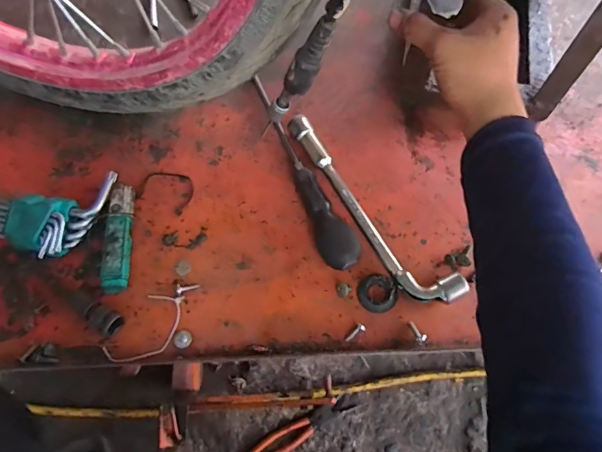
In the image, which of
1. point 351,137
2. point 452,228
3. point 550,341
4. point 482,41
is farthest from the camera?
point 351,137

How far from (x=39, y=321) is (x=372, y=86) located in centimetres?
40.3

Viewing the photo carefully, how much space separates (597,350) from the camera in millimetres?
238

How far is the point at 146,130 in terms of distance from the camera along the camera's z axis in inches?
18.49

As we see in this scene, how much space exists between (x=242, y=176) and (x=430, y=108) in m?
0.218

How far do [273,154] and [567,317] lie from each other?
0.300 meters

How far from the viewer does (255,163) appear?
1.482 ft

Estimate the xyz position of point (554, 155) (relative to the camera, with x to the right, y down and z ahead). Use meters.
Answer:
(0.264, -0.073, 0.459)

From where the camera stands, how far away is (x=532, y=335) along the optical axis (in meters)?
0.262

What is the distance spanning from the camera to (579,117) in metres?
0.476

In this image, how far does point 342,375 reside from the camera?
766 millimetres

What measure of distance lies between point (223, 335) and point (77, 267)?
153 millimetres

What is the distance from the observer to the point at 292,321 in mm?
389

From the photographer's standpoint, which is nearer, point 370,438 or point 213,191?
point 213,191

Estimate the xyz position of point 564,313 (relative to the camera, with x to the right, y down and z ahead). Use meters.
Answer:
(0.151, 0.050, 0.252)

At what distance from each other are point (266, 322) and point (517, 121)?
0.847 ft

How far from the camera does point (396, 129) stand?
1.541 ft

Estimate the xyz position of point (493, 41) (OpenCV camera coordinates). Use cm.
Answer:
(14.6, -14.0, 33.3)

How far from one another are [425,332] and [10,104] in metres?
0.501

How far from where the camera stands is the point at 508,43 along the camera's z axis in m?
0.334

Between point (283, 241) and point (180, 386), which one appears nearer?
point (283, 241)

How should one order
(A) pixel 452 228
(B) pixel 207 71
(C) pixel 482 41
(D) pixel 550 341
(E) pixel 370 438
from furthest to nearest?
1. (E) pixel 370 438
2. (A) pixel 452 228
3. (B) pixel 207 71
4. (C) pixel 482 41
5. (D) pixel 550 341
